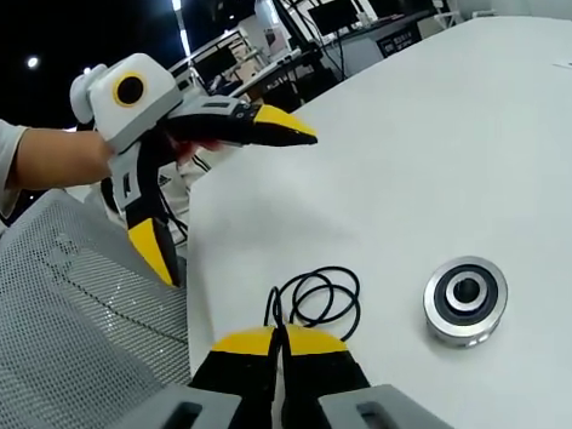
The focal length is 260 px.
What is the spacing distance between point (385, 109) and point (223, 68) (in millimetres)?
3238

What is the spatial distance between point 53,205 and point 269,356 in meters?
0.273

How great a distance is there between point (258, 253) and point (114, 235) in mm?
173

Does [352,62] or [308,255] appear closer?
[308,255]

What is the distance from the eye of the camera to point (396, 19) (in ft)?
4.913

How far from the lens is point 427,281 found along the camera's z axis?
123mm

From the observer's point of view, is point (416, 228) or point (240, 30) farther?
point (240, 30)

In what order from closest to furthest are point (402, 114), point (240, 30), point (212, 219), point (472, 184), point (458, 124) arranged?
point (472, 184)
point (458, 124)
point (402, 114)
point (212, 219)
point (240, 30)

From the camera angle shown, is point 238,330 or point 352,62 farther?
point 352,62

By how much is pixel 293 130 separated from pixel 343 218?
0.079 metres

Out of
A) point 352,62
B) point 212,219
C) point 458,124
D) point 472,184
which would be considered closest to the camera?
point 472,184

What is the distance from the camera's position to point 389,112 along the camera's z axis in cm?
30.3

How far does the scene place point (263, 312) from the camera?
0.169 m

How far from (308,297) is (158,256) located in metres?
0.099

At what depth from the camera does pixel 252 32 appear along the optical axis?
410.9cm

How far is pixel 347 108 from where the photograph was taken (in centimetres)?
39.4

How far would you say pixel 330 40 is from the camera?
2047mm

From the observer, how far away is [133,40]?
2755 mm

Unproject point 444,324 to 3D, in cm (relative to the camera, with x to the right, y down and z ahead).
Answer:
(6.7, 4.7, 8.6)

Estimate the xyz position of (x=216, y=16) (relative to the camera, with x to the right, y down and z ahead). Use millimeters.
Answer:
(-258, -761, 740)

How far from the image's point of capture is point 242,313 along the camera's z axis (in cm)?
17.8

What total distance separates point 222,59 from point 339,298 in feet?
11.446

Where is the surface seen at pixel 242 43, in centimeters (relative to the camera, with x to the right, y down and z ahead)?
(-80.1, -334.5, 414.0)
